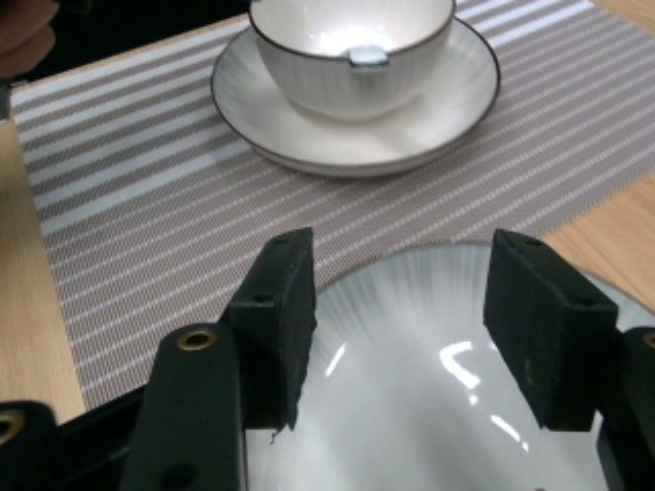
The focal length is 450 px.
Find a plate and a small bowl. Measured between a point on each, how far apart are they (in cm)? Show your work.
Plate: pixel (320, 146), depth ≈ 27.3 cm
Small bowl: pixel (338, 33), depth ≈ 29.7 cm
Gap in the image plane ≈ 8.2 cm
Depth gap = 29.7 - 27.3 = 2.4 cm
Straight-line distance = √(gap in the image plane² + depth gap²) = √(8.2² + 2.4²) = 8.5 cm
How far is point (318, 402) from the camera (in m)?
0.174
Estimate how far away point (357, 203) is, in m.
0.256
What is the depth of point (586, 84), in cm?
31.5
